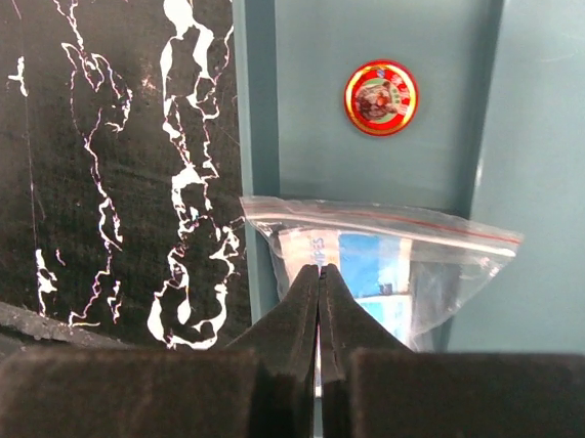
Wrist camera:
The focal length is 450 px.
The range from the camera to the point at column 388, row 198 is 17.3 cm.
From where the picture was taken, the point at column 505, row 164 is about 15.6 cm away.
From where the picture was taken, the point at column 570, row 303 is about 17.2 cm away.
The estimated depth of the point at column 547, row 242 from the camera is 16.4 cm.
